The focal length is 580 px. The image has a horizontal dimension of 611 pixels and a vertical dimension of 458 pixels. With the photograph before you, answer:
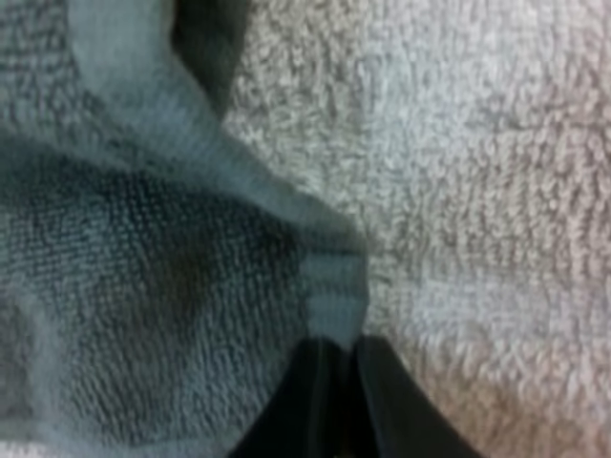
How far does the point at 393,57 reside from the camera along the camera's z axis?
0.11m

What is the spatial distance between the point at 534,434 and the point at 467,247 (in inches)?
1.65

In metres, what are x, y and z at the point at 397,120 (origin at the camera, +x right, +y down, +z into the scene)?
(0.016, -0.022, 0.110)

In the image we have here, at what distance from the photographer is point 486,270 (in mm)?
113

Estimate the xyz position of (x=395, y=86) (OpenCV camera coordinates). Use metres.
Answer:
(0.015, -0.028, 0.108)

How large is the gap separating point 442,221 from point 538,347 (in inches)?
1.22

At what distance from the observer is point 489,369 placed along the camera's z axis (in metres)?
0.12

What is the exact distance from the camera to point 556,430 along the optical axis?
0.388ft

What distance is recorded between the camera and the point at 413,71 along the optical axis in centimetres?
10.6

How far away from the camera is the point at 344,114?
11.3cm

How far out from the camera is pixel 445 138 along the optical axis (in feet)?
0.35

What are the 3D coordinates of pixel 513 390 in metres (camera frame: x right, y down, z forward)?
(0.041, 0.031, 0.119)

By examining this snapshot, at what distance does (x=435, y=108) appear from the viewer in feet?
0.35

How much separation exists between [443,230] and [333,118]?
0.03 metres

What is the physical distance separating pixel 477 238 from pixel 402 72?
1.35 inches

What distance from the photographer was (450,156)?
109 mm
